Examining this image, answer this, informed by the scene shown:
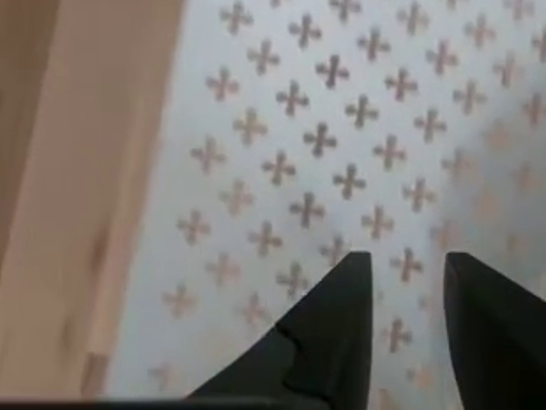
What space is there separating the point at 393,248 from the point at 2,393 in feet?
0.723

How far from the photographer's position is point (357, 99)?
0.127m

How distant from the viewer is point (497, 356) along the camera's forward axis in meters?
0.073

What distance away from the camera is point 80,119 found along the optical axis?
0.276 meters

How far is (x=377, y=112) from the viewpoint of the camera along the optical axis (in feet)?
0.416

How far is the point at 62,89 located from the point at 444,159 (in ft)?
0.681

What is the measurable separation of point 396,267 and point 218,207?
42 mm

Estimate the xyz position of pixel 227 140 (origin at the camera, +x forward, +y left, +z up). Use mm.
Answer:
(130, 10, 14)

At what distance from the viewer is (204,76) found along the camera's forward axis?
131 millimetres

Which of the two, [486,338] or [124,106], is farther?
[124,106]

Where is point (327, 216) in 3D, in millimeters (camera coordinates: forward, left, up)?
(127, -12, -2)

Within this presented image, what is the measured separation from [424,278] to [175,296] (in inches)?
2.15

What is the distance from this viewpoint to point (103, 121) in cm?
27.5

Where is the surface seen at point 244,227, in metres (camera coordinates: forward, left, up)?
(0.129, 0.006, -0.005)

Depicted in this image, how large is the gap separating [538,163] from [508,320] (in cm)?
6.4

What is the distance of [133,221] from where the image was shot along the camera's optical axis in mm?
272

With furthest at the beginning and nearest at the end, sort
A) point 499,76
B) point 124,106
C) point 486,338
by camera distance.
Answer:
1. point 124,106
2. point 499,76
3. point 486,338

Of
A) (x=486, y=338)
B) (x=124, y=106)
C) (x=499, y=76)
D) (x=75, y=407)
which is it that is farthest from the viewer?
(x=124, y=106)

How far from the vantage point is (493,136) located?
0.124 metres

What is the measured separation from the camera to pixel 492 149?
0.124 metres

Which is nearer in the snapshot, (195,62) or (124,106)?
(195,62)

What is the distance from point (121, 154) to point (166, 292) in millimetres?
157

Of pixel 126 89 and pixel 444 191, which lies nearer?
pixel 444 191
